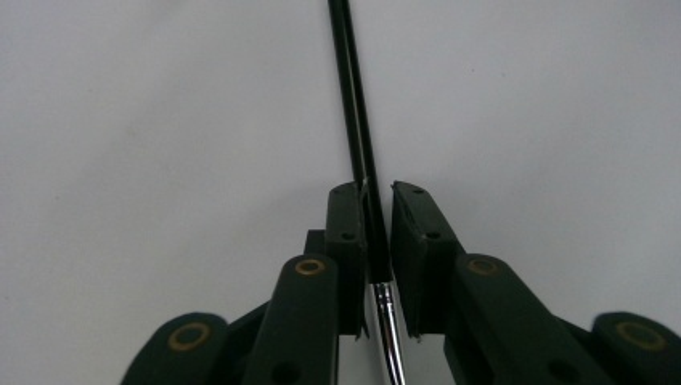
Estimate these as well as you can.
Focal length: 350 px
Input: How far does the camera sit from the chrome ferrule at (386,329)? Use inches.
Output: 3.5 inches
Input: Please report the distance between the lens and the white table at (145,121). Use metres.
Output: 0.118 metres
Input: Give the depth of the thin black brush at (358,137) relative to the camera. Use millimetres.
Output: 113 millimetres
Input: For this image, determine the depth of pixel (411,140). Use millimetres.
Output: 115 millimetres
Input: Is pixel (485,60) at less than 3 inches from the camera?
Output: No
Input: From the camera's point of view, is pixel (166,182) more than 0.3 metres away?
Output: No
